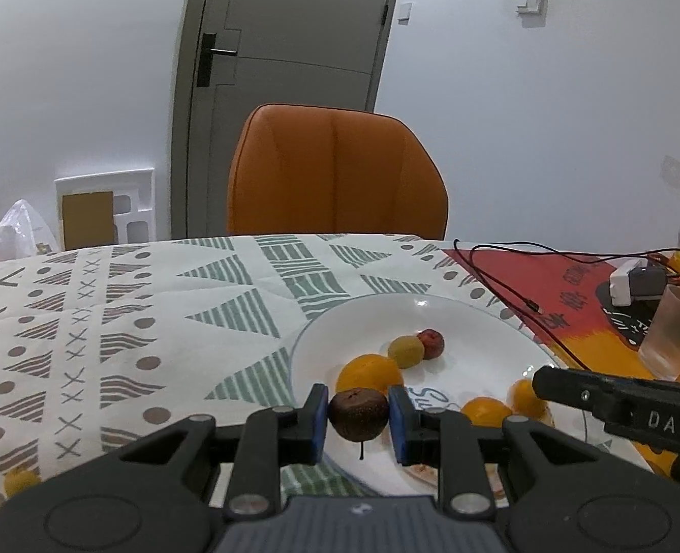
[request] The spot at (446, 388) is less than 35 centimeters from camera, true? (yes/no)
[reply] Yes
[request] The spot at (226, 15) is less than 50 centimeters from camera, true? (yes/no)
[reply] No
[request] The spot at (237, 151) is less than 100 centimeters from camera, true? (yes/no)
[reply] Yes
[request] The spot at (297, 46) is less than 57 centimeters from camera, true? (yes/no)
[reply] No
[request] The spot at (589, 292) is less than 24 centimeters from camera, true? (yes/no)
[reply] No
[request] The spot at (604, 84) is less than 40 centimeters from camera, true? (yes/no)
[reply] No
